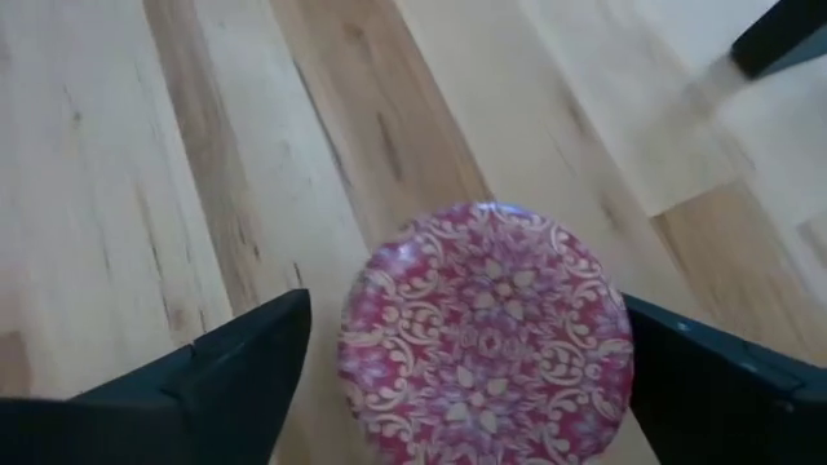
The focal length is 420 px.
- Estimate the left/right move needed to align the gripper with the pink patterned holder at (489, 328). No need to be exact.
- right: 3mm
